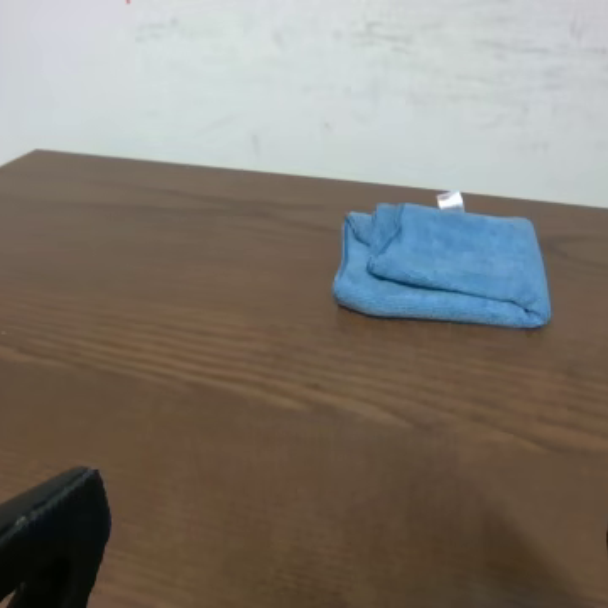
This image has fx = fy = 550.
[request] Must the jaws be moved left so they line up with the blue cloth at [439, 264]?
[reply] nope
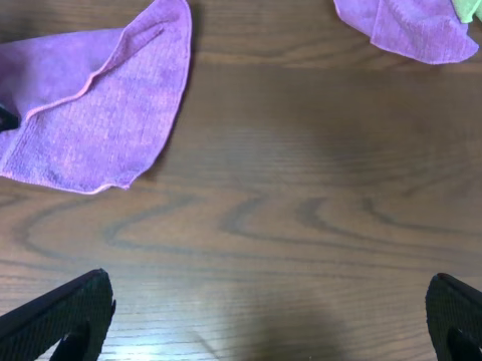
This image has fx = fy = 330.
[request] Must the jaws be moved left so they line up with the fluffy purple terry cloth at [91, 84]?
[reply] yep
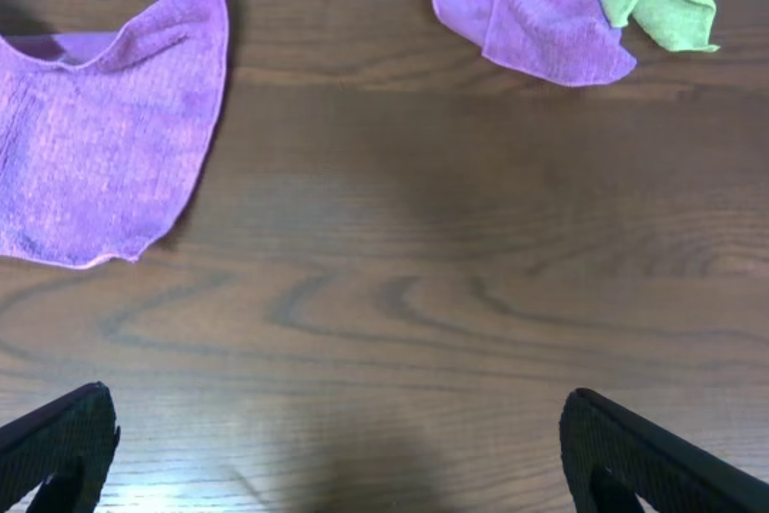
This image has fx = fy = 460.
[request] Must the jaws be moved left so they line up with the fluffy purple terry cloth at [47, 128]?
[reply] yep
